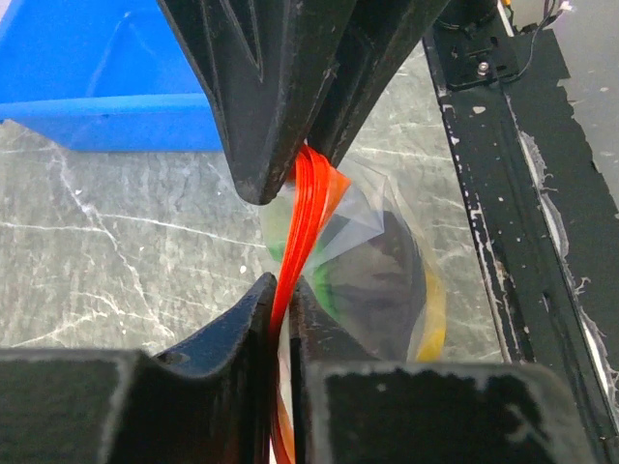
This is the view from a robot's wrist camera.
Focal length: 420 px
Prompt: Find which of pixel (304,68) and pixel (37,23) lies farther from the camera.
Response: pixel (37,23)

Prompt: Find which of pixel (362,159) and pixel (205,39) lies farther from the camera.
Response: pixel (362,159)

Prompt: Find which of pixel (315,314) and pixel (430,67) lies farther from the camera.
Response: pixel (430,67)

Prompt: What's the camera depth reading for pixel (580,305) in centimetres?
Response: 33.3

Prompt: How far is it from pixel (580,305) over to pixel (205,39) in centimetres?
Response: 35.1

